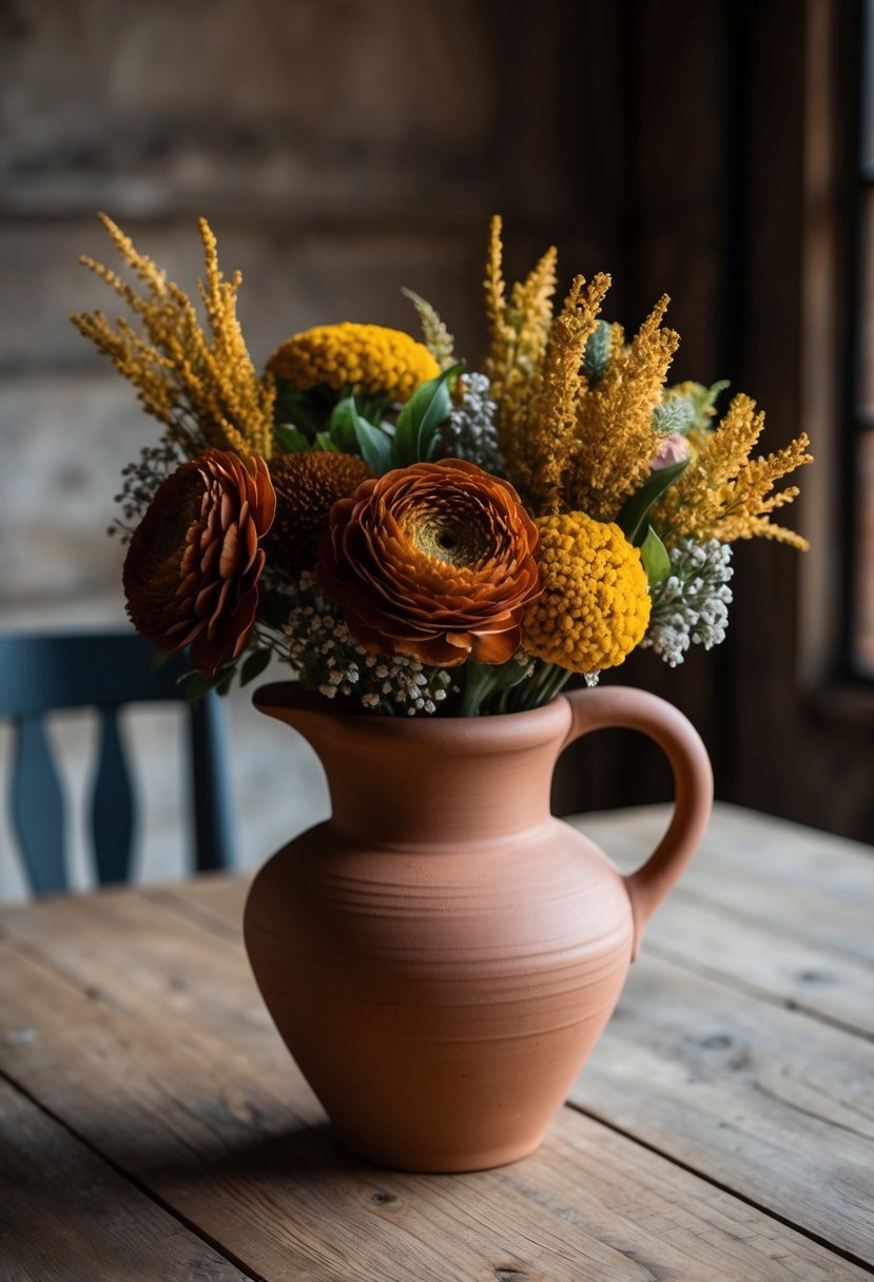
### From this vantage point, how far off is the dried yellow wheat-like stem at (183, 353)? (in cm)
119.9

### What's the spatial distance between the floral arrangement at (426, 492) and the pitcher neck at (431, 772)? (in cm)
14.0

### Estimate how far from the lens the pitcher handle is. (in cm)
121.5

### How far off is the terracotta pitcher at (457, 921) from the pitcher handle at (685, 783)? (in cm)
16.3

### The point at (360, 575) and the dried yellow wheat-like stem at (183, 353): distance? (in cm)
20.4

